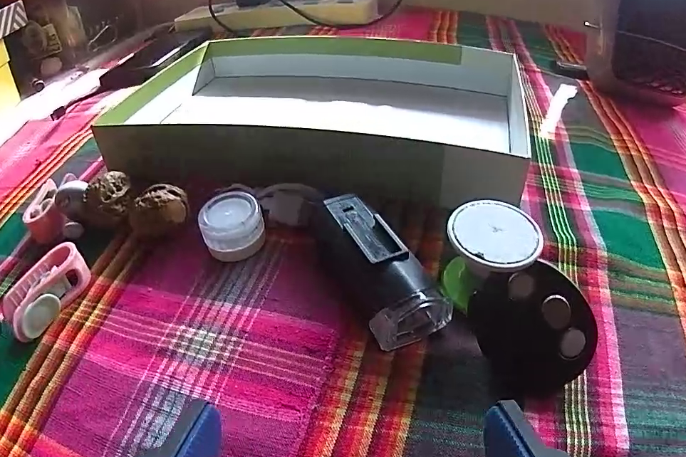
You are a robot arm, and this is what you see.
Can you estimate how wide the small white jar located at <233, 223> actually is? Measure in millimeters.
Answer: 27 millimeters
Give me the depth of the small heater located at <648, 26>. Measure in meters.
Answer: 0.244 meters
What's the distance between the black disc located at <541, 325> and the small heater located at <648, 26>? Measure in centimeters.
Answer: 31.2 centimeters
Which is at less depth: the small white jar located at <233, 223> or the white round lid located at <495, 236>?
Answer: the white round lid
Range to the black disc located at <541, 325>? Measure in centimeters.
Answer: 13.3 centimeters
